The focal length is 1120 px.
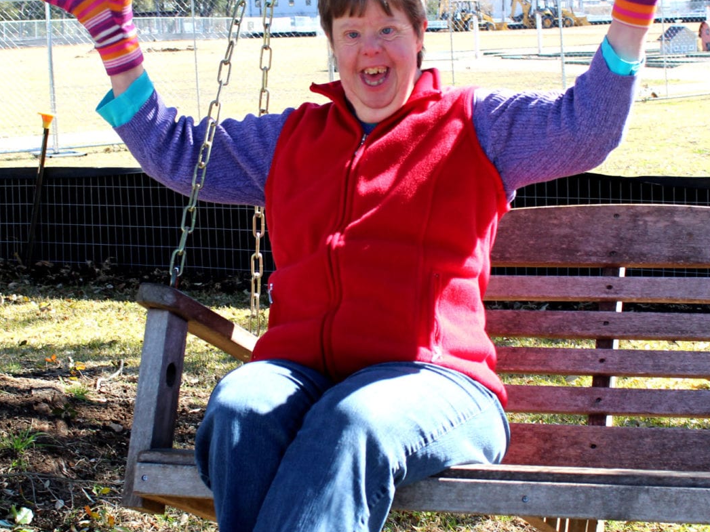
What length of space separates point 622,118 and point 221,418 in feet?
3.41

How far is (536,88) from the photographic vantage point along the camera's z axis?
15.4m

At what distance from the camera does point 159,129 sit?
2710 mm

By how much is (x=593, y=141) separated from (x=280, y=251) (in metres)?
0.74

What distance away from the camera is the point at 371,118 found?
2.56 m

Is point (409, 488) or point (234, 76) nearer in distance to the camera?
point (409, 488)

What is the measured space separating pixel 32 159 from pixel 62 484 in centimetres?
895

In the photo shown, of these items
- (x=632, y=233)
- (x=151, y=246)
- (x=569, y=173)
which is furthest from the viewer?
(x=151, y=246)

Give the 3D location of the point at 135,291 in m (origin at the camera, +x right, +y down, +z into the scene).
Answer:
(-1.30, 0.15, 6.60)

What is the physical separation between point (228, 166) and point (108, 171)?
4093mm

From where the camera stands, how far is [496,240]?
9.89 ft

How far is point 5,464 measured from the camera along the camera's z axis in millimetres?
3491

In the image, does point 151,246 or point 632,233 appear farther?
point 151,246

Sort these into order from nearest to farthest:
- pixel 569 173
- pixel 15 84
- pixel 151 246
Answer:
pixel 569 173, pixel 151 246, pixel 15 84

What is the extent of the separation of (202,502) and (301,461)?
0.44 m

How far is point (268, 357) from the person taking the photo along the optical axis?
245 centimetres

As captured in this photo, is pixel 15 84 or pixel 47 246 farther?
pixel 15 84

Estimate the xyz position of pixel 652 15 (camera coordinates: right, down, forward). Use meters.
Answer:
(0.62, -0.52, 2.30)

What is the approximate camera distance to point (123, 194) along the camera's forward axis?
21.9 ft

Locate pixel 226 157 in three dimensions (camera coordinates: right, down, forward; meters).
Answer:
(-0.31, -0.26, 2.72)

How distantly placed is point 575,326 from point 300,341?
901 mm

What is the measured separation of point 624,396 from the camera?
2.89 metres

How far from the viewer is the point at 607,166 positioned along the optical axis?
31.7 ft
